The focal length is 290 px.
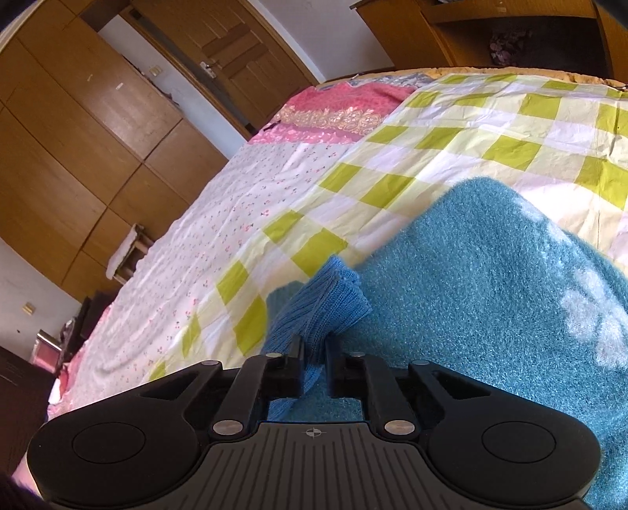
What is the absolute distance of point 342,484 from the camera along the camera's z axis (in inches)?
1.63

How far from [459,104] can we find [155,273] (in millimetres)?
848

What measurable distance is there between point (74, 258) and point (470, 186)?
2.52 meters

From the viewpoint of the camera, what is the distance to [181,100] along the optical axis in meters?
1.96

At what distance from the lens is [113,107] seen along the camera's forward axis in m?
1.42

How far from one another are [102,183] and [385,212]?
7.006ft

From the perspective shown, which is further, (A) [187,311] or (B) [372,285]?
(A) [187,311]

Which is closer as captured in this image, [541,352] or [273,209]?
[541,352]

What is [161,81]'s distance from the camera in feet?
6.03

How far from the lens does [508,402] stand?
0.190 feet

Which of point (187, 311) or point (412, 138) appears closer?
point (412, 138)

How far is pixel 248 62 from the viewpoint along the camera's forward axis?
2026mm

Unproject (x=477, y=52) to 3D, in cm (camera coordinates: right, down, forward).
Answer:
(66.1, -89.0, 79.6)

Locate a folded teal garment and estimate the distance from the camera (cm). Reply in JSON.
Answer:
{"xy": [490, 294], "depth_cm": 12.7}

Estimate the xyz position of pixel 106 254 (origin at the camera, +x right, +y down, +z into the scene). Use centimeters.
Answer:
(-159.5, -13.8, 184.7)

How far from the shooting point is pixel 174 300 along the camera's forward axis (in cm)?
55.0

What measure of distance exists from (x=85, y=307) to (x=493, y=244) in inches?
78.07

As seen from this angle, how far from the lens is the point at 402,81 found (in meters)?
0.55
